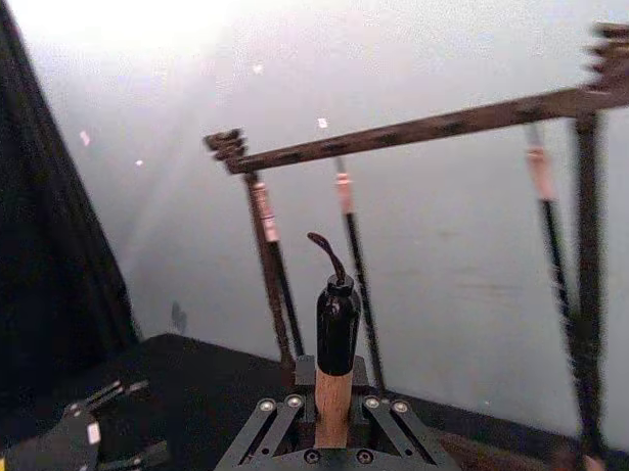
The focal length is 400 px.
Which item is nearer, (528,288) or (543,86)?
(543,86)

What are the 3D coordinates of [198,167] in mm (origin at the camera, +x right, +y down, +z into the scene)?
(-182, -108, 633)

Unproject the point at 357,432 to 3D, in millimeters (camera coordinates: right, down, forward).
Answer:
(14, 63, 128)

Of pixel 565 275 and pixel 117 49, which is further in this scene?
pixel 117 49

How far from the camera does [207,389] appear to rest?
630mm

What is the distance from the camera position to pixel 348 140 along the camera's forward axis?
0.890ft

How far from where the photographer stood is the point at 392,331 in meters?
0.51

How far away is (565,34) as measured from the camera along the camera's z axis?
1.024 ft

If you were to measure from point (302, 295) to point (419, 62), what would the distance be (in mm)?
346

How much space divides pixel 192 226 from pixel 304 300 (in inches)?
9.83

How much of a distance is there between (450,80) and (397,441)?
0.34 meters

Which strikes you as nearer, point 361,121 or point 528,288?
point 528,288

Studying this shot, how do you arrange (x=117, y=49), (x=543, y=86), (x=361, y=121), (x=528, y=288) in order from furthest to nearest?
(x=117, y=49) > (x=361, y=121) > (x=528, y=288) > (x=543, y=86)

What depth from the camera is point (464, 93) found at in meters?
0.37

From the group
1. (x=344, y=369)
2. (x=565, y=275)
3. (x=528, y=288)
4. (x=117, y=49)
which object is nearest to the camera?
(x=344, y=369)

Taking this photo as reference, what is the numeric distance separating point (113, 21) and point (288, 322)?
585mm

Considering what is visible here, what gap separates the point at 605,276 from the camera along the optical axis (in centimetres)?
34.7

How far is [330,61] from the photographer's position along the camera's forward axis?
0.44 metres

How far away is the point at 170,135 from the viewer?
64.8cm

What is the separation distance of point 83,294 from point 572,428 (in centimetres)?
91.4

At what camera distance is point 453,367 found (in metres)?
0.47

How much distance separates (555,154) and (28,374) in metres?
1.00

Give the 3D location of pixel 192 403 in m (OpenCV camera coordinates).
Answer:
(-0.185, 0.255, 0.605)
